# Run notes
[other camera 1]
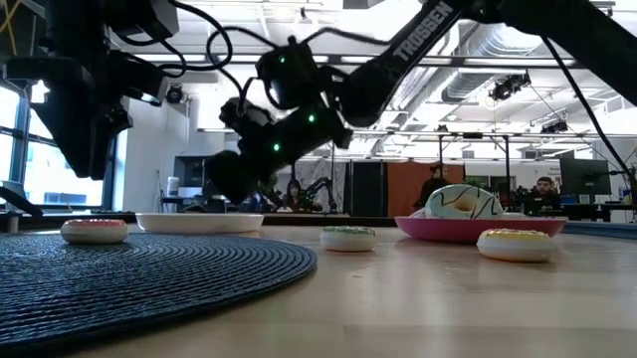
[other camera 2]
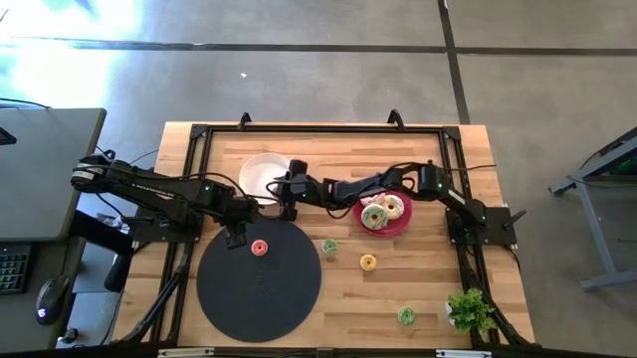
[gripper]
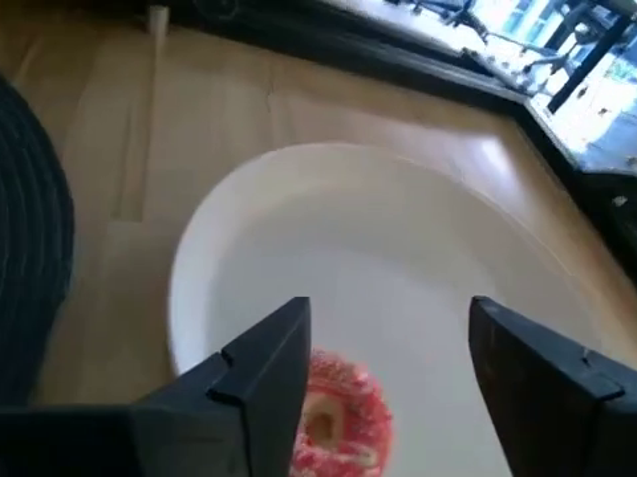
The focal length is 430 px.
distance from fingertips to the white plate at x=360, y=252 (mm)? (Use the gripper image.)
102
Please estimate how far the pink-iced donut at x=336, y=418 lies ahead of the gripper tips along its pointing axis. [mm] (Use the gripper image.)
15
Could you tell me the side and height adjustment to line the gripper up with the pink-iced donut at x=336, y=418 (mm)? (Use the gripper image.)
left by 16, down by 48
